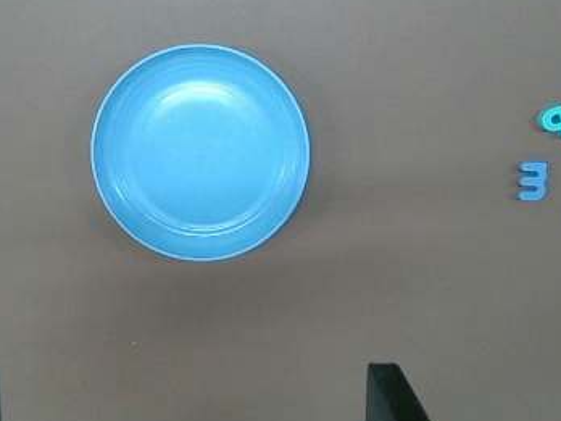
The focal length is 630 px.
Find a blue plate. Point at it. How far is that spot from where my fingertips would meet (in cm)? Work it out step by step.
Where the fingertips would meet: at (184, 378), depth: about 16.4 cm
Blue plate: at (199, 142), depth: about 57.5 cm
Ahead = object depth - fingertip depth = 57.5 - 16.4 = 41.1 cm
Right of the fingertips: about -1.3 cm
Down from the fingertips: about -6.2 cm
Distance = sqrt(ahead^2 + right^2 + down^2) = sqrt(41.1^2 + (-1.3)^2 + (-6.2)^2) = 41.6 cm
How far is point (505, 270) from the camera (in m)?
0.595
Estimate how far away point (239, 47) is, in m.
0.575
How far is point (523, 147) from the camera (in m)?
0.581
